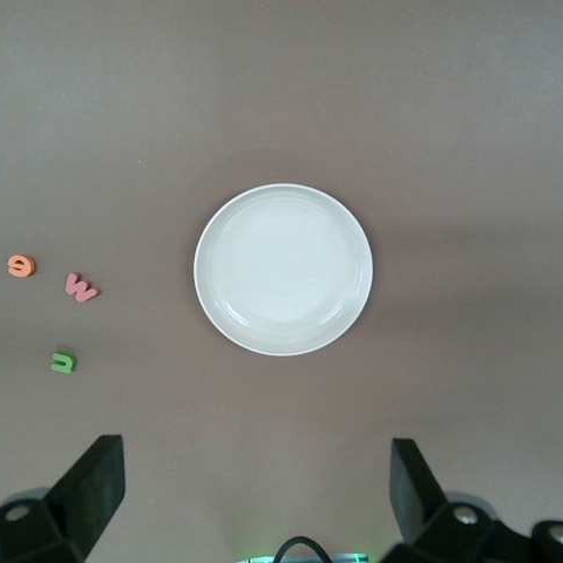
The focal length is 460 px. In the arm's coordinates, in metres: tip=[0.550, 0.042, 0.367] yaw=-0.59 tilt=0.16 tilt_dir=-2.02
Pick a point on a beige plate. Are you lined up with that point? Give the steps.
Beige plate: at (283, 269)
Spot straight below the gripper: (271, 250)
Gap right in the picture ≈ 0.014 m
Gap up in the picture ≈ -0.022 m
Picture right, in the arm's axes = (cos(yaw), sin(yaw)) = (cos(-0.59), sin(-0.59)) = (0.831, -0.556)
Picture up, in the arm's axes = (-sin(yaw), cos(yaw)) = (0.556, 0.831)
Move = gap right · picture right + gap up · picture up = 0.014 · (0.831, -0.556) + (-0.022) · (0.556, 0.831) = (-0.001, -0.026) m
Target = tip + move = (0.550, 0.042) + (-0.001, -0.026) = (0.549, 0.016) m
Distance to move = √((-0.001)² + (-0.026)²) = 0.026 m
Lined up (within 0.02 m)? 0.026 ≥ 0.02, so no
